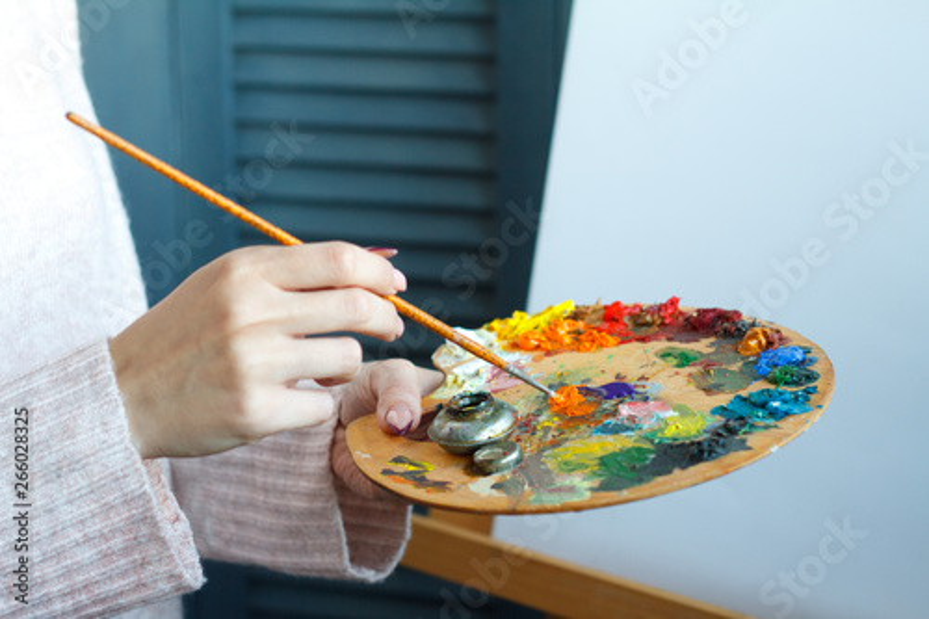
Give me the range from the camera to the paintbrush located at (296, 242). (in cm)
~74.3 centimeters
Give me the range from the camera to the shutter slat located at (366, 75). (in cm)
~134.9 centimeters
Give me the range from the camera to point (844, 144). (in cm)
~90.0 centimeters
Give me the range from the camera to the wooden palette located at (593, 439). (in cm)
~71.5 centimeters
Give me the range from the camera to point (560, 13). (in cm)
~125.1 centimeters
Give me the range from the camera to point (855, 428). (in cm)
~90.2 centimeters
